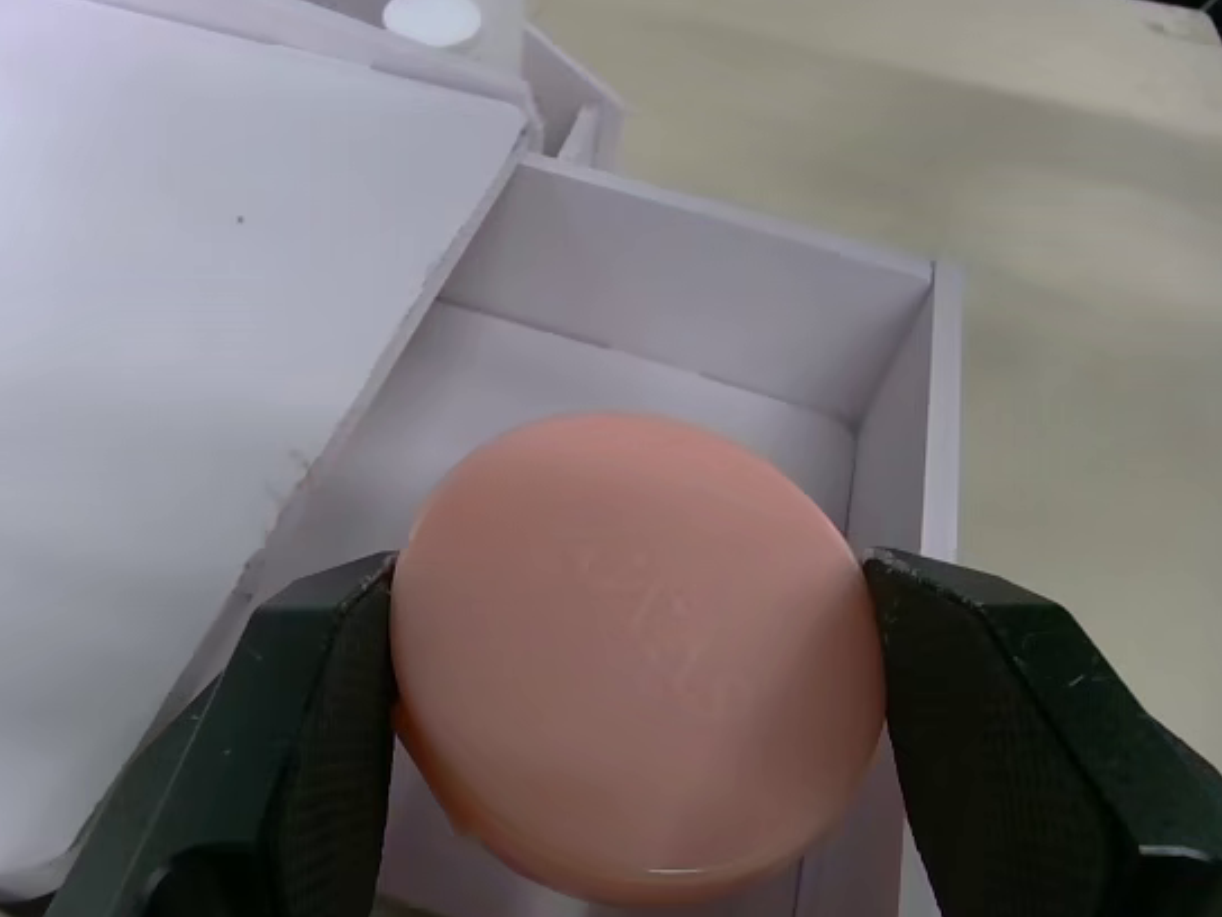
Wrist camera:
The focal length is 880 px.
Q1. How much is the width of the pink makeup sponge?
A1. approximately 5.0cm

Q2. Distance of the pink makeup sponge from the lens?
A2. approximately 9.1cm

